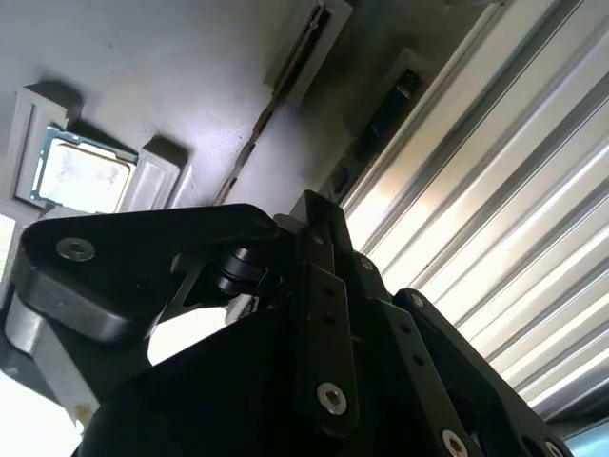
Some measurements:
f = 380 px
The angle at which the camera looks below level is 61 deg.
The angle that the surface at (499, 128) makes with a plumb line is 89 deg.
